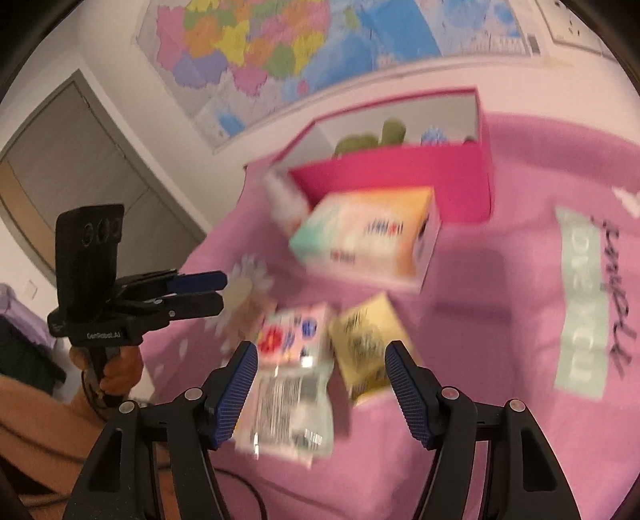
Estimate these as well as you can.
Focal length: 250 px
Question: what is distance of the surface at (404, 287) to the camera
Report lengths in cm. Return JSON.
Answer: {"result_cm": 19.6}

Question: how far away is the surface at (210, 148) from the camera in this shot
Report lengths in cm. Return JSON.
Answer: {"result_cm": 71.5}

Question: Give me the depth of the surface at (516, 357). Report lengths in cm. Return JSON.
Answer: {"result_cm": 12.5}

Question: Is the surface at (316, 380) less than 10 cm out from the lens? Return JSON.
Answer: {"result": false}

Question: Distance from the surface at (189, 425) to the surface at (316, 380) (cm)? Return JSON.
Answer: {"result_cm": 11.8}

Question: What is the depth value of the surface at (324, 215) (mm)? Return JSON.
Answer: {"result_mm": 235}

